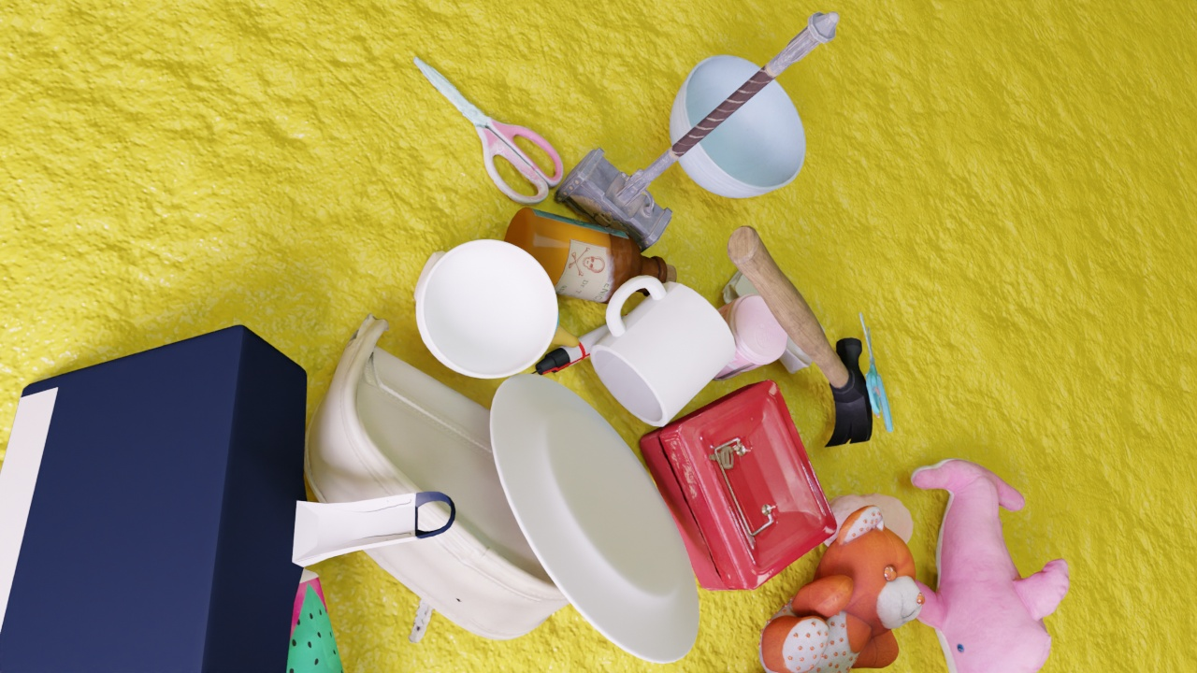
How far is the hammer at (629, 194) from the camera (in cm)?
69.1
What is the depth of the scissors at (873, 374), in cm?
90.6
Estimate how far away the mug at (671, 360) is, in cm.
73.9
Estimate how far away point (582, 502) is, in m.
0.64
